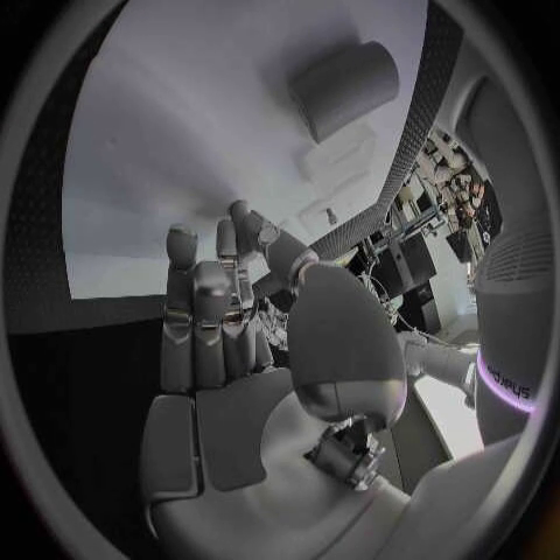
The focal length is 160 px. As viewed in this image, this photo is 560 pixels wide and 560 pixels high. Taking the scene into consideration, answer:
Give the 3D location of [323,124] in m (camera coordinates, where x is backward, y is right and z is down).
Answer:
(-0.065, 0.026, -0.066)

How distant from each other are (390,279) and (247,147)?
4.474ft

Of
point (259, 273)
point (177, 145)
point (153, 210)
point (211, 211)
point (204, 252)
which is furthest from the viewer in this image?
point (259, 273)

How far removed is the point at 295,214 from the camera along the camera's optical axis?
0.20 meters

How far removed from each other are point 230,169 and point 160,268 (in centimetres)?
13.5

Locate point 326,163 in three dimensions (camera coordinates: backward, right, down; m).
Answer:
(-0.137, 0.051, -0.093)

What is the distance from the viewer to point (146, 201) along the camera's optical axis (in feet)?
0.24

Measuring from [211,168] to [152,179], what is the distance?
1.50 inches

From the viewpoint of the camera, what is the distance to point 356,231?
46.0 cm

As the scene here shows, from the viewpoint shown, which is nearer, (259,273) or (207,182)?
(207,182)

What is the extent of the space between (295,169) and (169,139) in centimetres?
10.7

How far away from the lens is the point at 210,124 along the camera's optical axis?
6.4 cm

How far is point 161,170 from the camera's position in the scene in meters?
0.07

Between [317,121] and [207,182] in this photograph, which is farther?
[207,182]

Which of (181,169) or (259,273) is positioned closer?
(181,169)

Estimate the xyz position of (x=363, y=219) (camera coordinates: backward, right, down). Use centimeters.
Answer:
(-37.8, 24.1, -12.9)

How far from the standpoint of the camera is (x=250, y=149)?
9.3cm

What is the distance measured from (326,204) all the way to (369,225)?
0.36 metres

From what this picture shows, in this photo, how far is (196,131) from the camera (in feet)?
0.20

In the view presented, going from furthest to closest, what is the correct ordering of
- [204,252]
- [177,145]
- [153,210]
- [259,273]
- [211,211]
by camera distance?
[259,273], [204,252], [211,211], [153,210], [177,145]

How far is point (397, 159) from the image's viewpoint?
0.18m

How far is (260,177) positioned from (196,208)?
0.06 metres

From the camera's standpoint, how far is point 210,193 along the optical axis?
102 millimetres
